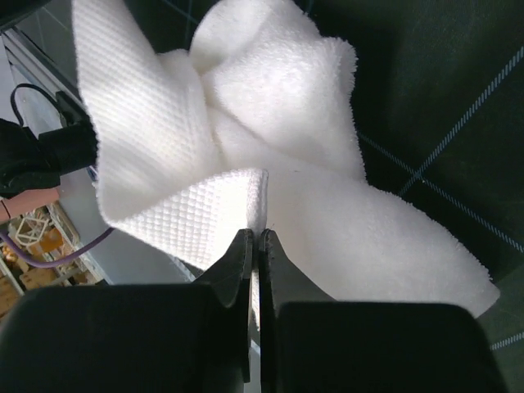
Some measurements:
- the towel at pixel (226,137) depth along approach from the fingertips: 6.9 centimetres
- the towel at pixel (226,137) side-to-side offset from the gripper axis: Left by 2.0 centimetres
